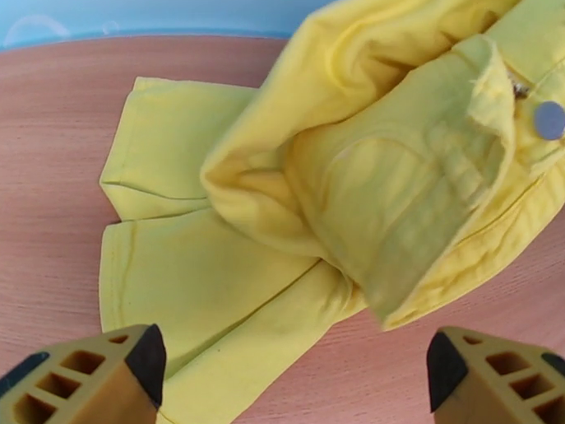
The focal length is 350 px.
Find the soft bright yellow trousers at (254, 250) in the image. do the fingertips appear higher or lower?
Lower.
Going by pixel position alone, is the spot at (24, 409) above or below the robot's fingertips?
Below.
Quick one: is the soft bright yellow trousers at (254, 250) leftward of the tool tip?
Yes.
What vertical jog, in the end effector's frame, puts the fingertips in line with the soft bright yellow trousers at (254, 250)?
Down: 10.2 cm.
